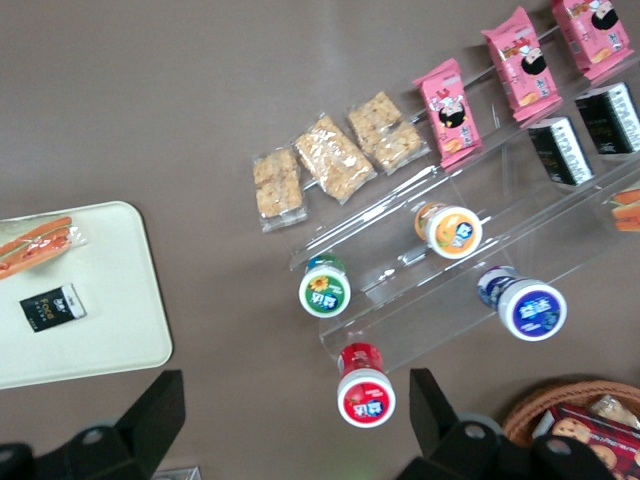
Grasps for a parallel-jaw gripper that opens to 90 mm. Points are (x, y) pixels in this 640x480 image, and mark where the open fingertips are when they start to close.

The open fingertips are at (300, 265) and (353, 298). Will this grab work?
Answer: Yes

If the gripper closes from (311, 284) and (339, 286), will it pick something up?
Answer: No

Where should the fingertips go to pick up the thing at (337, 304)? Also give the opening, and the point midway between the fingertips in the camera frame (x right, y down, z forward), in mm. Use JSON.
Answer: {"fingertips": [[292, 282], [357, 288]], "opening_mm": 75, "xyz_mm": [1, 52, 446]}

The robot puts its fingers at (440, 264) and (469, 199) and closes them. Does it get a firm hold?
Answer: Yes

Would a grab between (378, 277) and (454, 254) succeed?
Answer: No

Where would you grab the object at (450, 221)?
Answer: [[431, 259], [463, 198]]

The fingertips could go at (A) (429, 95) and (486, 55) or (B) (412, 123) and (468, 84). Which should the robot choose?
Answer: B

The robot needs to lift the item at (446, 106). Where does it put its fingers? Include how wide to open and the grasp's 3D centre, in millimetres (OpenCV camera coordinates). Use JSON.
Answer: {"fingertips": [[416, 135], [475, 107]], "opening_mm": 85, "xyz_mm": [161, -159, 512]}

